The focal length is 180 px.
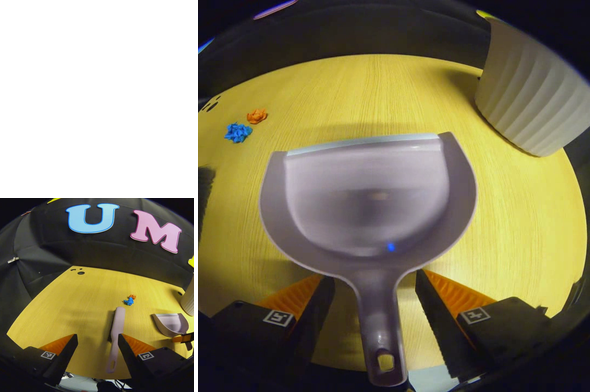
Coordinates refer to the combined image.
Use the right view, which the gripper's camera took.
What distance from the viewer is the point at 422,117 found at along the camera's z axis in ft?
0.727

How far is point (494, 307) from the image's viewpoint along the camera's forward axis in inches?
2.61

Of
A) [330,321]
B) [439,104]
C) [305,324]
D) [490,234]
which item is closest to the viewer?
[305,324]

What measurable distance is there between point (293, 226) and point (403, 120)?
0.656 feet

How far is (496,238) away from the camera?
0.168 metres

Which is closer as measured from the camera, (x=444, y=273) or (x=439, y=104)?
(x=444, y=273)

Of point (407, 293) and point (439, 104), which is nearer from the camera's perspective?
point (407, 293)

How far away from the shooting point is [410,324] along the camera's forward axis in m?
0.131

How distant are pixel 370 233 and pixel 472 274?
0.120 meters

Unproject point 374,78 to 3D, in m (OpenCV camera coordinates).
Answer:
(-0.028, -0.254, 0.258)

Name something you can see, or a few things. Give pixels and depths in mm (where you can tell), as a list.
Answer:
- white ribbed garbage bin (533, 98)
- table (514, 228): 173 mm
- orange scrap (257, 115): 202 mm
- grey dustpan (367, 196): 166 mm

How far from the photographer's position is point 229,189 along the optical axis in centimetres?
16.8

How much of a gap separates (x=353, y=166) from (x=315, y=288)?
13.3 cm

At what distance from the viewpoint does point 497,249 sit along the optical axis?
0.164m

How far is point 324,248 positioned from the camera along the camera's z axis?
14.8 centimetres

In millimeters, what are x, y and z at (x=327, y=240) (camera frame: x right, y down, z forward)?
(-62, 48, 151)

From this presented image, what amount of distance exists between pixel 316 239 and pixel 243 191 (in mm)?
140

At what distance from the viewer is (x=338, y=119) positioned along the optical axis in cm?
21.3
